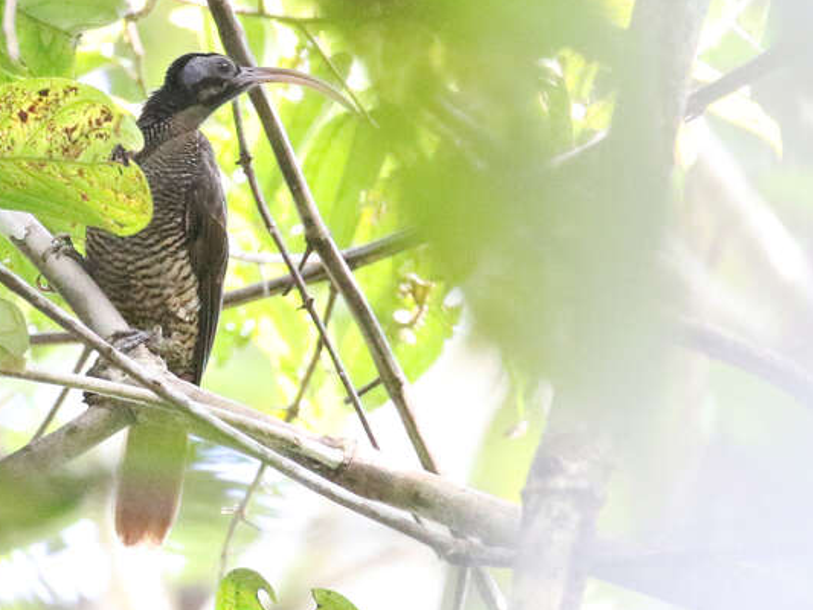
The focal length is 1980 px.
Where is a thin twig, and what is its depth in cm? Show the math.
Pixel: (296, 276)
Edges: (232, 105), (375, 447)
Span in pixels = sqrt((375 - 232)^2 + (447 - 105)^2) = 371 px
True span: about 18.3 cm
Depth = focal length * true span / span in pixels = 1980 * 18.3 / 371 = 97.7 cm
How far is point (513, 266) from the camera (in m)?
0.515
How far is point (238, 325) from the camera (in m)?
1.251
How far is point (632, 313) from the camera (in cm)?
50.8
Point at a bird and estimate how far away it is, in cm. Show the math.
Pixel: (176, 267)
Edges: (134, 542), (212, 52)
Span in pixels = sqrt((212 - 134)^2 + (542 - 52)^2) = 496 px
True span: about 31.7 cm
Depth = focal length * true span / span in pixels = 1980 * 31.7 / 496 = 126.5 cm
